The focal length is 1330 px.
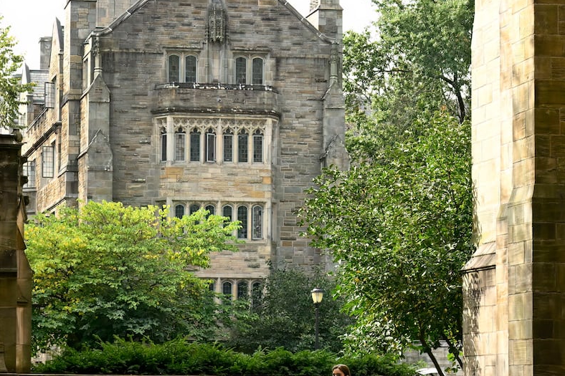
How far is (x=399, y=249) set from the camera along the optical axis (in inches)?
1056

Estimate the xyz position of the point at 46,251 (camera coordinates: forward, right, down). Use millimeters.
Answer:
(35759, -6390, 1705)

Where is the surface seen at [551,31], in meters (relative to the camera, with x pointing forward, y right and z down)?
(18.67, 3.75, -2.18)

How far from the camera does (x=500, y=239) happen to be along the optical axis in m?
19.9

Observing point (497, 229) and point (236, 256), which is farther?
point (236, 256)

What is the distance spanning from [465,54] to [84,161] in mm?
15167

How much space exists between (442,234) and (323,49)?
89.2ft

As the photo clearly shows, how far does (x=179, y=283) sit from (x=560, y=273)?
19.8 metres

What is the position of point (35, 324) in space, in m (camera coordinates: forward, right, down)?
(34.26, -6.41, 3.53)

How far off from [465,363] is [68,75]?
35892mm

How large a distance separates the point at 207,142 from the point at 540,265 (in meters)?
34.6

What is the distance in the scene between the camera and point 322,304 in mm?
46438

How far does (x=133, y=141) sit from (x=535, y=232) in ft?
114

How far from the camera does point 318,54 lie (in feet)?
175

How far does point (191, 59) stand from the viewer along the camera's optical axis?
52152 mm

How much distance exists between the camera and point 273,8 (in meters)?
53.1

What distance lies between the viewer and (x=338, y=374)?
47.7ft

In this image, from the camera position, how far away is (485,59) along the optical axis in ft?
73.8

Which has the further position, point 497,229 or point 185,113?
point 185,113

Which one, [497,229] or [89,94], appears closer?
[497,229]

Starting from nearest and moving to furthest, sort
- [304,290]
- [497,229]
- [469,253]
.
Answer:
[497,229] < [469,253] < [304,290]

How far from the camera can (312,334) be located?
46490 millimetres

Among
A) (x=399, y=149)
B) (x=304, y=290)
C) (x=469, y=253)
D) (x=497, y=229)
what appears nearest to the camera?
(x=497, y=229)
